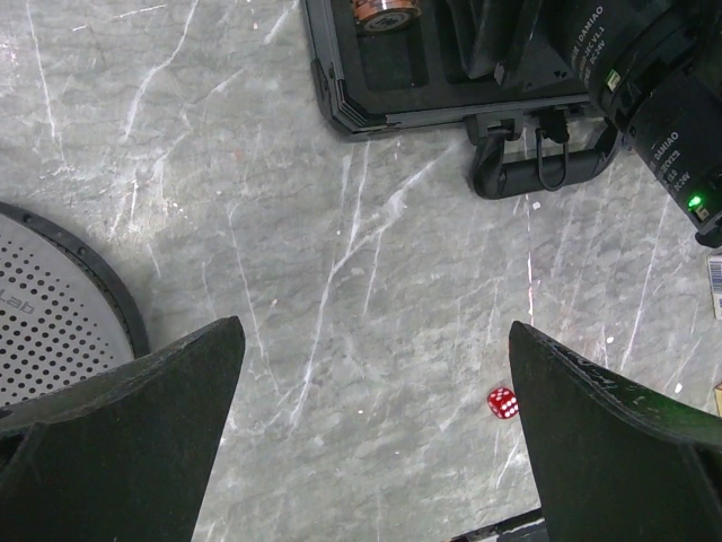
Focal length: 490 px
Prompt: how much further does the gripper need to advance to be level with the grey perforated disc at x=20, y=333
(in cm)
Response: 2.9 centimetres

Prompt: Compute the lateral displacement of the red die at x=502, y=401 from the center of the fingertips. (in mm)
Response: 91 millimetres right

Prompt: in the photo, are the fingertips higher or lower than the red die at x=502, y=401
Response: higher

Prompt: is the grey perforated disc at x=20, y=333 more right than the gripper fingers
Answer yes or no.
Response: no

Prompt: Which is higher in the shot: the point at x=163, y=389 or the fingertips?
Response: the fingertips

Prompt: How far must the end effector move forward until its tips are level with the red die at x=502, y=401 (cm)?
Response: 8.5 centimetres

